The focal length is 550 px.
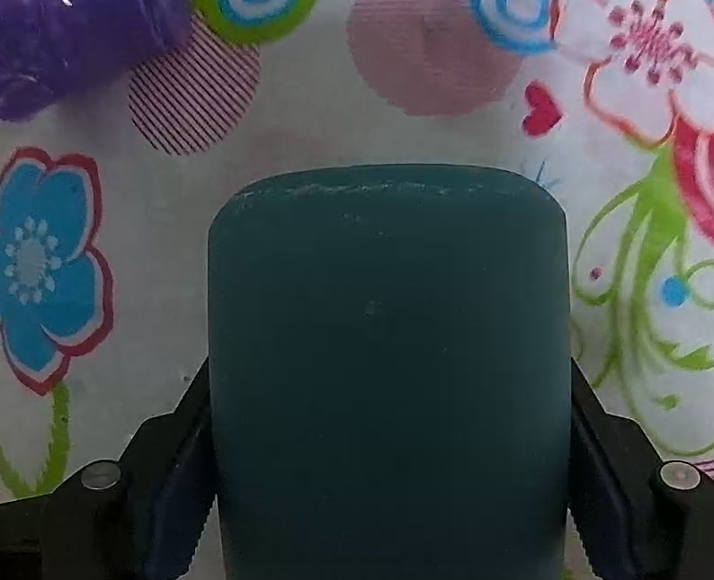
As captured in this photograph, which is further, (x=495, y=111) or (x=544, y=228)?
(x=495, y=111)

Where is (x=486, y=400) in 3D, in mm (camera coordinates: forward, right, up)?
(78, 19, -16)

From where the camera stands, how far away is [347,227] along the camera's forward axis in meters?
0.08

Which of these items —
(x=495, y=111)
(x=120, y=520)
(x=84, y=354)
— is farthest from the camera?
(x=84, y=354)

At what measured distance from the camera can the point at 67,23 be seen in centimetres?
14.3

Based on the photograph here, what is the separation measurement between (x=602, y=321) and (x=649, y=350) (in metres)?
0.02

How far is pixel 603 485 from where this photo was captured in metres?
0.08

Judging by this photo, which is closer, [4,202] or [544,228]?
[544,228]

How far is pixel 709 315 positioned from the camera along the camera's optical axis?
5.96 inches

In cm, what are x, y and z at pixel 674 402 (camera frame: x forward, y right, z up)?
(15.2, 9.9, -3.8)

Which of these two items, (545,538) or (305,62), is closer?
(545,538)

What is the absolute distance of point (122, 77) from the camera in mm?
193

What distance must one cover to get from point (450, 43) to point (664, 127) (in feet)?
0.26

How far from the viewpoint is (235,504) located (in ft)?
0.29

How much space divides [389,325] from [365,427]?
0.050 ft

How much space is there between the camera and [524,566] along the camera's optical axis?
0.08 m

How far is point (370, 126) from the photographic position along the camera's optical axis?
17.4 centimetres

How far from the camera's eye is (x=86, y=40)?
15.0 cm

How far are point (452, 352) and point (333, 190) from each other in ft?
0.09

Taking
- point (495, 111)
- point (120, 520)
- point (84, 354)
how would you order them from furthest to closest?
point (84, 354), point (495, 111), point (120, 520)

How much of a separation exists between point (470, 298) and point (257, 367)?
0.110ft

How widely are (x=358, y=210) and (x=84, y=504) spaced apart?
60 millimetres

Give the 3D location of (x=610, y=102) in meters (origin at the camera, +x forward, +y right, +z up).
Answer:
(0.160, 0.083, 0.060)
